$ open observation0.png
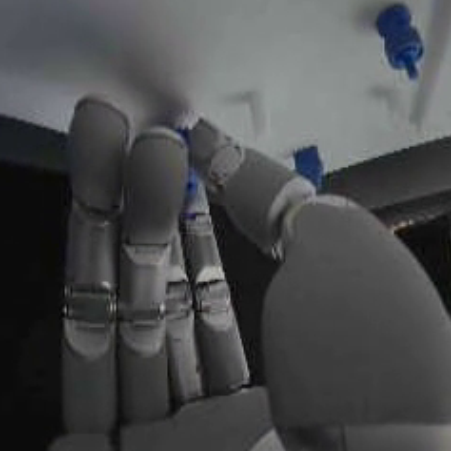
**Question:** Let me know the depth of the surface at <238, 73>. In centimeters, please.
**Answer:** 10.1 cm

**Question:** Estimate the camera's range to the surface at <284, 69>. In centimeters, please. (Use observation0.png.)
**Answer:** 10.0 cm

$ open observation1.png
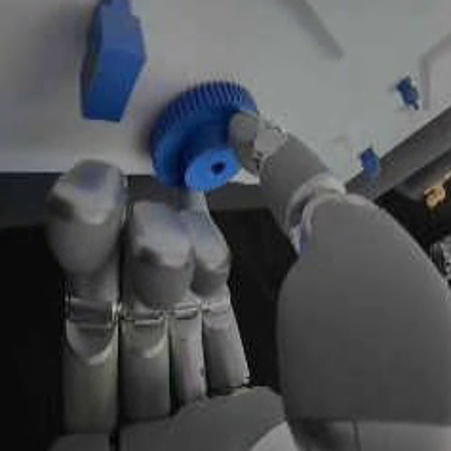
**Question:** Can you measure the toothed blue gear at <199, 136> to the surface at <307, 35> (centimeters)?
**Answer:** 6.6 cm

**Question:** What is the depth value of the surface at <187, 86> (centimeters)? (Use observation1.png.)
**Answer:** 11.1 cm

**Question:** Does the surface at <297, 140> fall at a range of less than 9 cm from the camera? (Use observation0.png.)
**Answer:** no

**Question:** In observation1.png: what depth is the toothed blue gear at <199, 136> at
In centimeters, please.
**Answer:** 12.8 cm

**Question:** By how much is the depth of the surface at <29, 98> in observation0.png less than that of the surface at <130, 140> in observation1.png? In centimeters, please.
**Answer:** 3.9 cm

